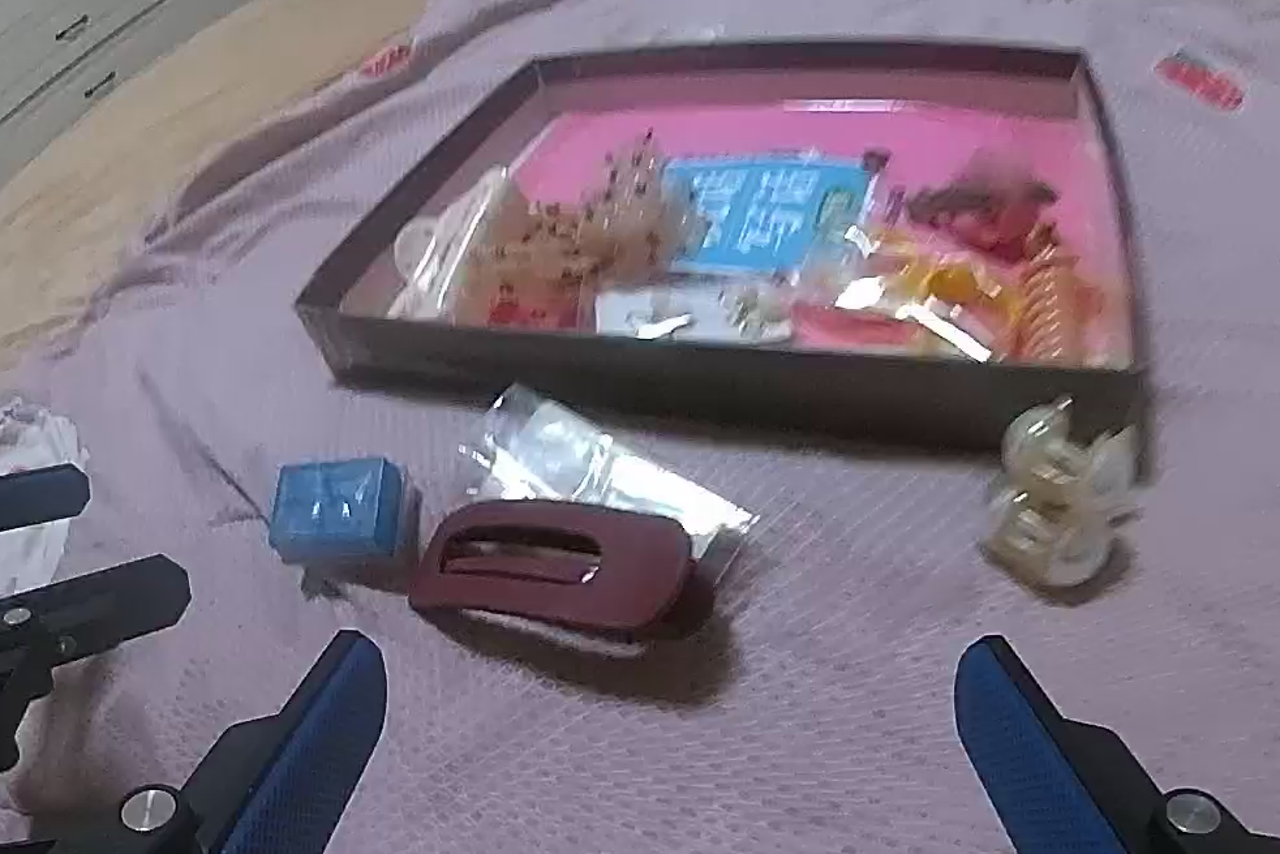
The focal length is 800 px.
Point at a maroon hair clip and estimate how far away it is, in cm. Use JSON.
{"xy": [554, 571], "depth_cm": 19.6}
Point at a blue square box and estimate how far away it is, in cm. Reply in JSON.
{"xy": [333, 506], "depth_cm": 23.4}
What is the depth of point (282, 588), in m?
0.244
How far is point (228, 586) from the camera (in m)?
0.247
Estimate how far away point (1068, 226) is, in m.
0.284
